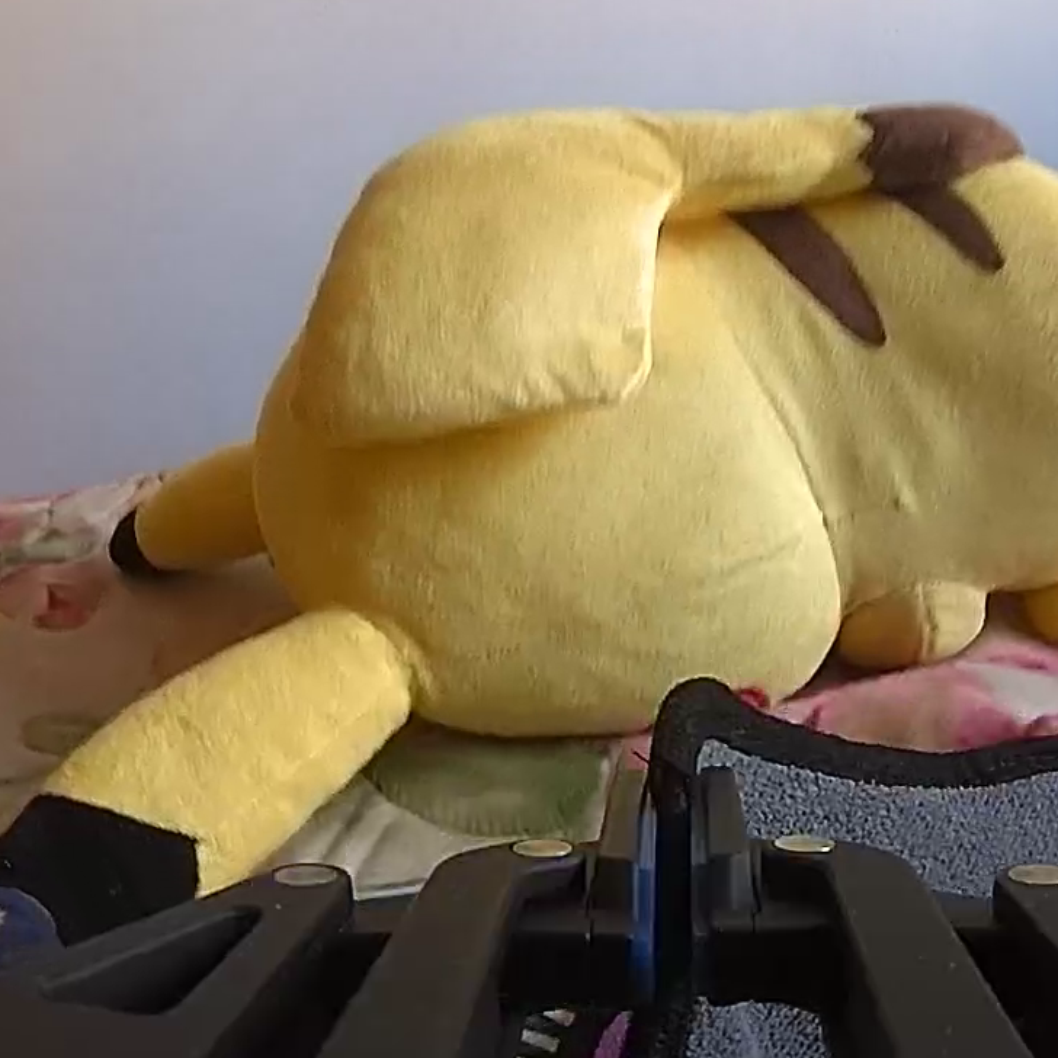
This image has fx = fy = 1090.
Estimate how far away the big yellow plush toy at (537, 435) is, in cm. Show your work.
Physical span ~ 22.1 cm
Endpoints: (450, 130), (622, 730)
Span in the image = sqrt((622 - 450)**2 + (730 - 130)**2) = 624 px
Distance from the camera = focal length * physical span / span in the image = 1090 * 22.1 / 624 = 38.6 cm
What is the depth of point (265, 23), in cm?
118.0
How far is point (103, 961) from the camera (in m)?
0.073
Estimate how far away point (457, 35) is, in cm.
123.7
